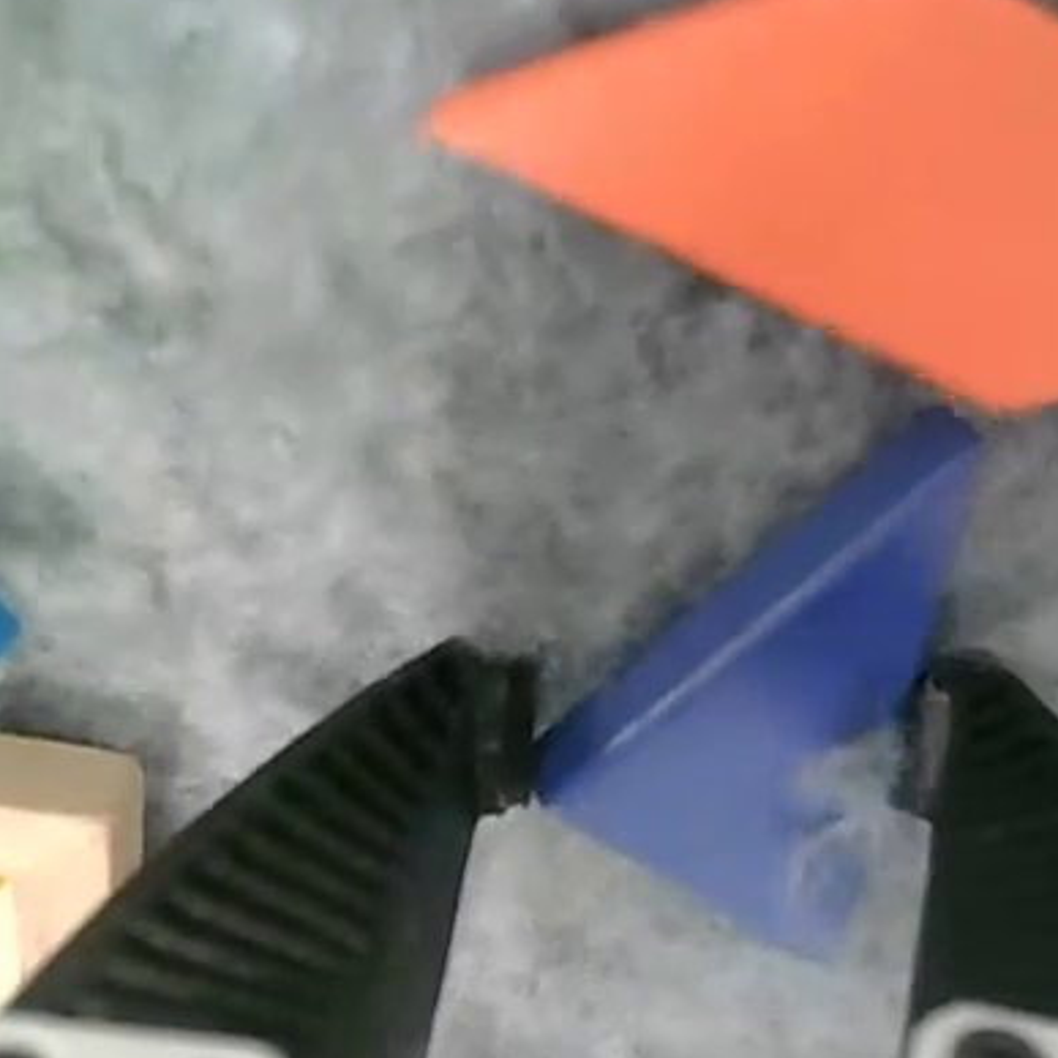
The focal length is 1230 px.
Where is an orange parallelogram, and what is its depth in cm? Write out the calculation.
Pixel: (873, 140)
Endpoints: (877, 352), (1043, 12)
Size in the image = sqrt((1043 - 877)^2 + (352 - 12)^2) = 378 px
Physical size ≈ 2.5 cm
Depth = focal length * physical size / size in the image = 1230 * 2.5 / 378 = 8.1 cm
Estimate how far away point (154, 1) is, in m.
0.085
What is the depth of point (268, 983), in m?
0.082
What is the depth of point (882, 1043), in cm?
14.5
